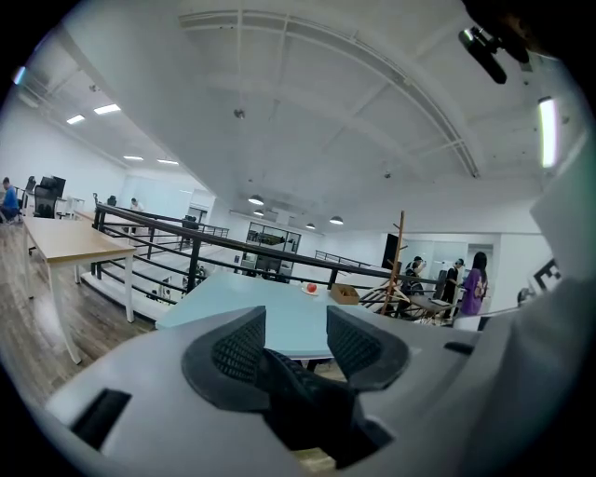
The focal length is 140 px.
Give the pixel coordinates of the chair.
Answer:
[45, 201]

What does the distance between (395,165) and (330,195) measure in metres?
2.864

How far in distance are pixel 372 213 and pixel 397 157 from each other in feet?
8.832

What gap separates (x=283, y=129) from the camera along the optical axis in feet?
9.219

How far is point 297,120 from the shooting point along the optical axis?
2485 millimetres

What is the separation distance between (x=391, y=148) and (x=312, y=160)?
2.107m

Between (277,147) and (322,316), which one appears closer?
(322,316)

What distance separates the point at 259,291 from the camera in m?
0.916

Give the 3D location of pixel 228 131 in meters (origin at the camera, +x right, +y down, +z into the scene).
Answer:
(-1.788, -2.769, 2.962)

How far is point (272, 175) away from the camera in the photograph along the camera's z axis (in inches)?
195.22

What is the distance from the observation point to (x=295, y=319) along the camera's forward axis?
0.661m

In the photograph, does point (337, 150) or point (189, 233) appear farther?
point (337, 150)

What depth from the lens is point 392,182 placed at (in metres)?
3.624

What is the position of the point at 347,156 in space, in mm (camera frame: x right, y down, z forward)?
(1329, -2089, 3250)

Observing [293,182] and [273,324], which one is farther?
[293,182]

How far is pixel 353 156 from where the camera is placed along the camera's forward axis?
316.4 cm

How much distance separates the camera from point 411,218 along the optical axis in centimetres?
343.9

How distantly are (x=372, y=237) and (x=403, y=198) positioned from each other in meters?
2.145
